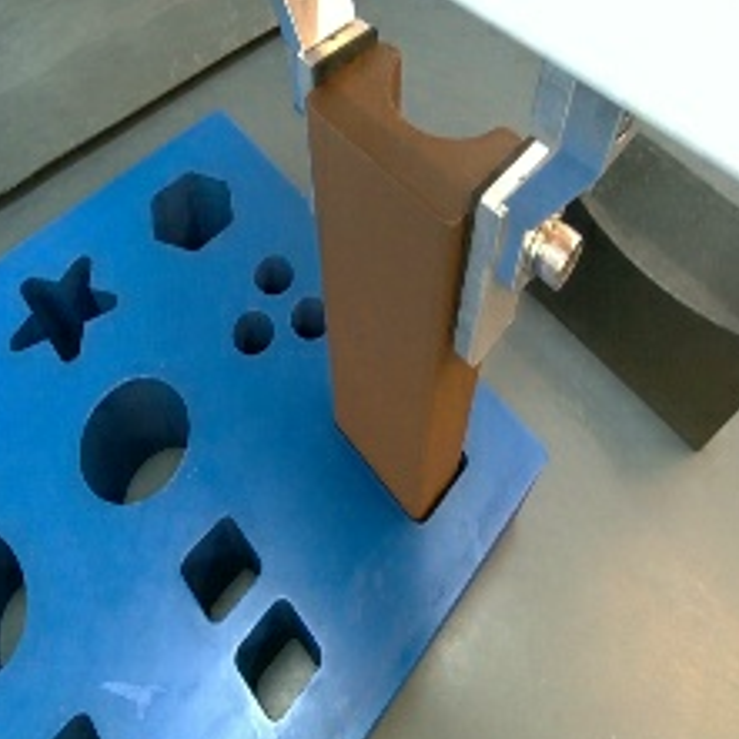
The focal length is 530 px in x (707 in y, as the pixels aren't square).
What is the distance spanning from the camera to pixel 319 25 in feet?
0.434

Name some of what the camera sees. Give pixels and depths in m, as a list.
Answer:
- arch (399, 299): 0.136 m
- blue board (155, 616): 0.178 m

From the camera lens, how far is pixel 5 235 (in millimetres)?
310

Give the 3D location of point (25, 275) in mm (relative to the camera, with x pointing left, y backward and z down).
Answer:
(157, -236, -32)

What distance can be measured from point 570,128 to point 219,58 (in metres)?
0.353

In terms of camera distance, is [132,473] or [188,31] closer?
[132,473]

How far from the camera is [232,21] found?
0.384 m

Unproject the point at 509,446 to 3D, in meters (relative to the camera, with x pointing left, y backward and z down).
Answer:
(-0.056, -0.208, 0.023)

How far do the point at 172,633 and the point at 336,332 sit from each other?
0.307ft

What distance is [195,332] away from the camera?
226mm

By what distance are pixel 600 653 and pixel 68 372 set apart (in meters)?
0.241

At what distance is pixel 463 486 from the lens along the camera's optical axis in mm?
200

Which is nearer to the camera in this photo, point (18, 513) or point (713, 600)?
point (18, 513)

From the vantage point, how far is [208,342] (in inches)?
8.83

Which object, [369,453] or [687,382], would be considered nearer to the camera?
[369,453]

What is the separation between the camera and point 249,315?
23.4cm

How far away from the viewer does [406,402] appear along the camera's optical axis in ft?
0.522
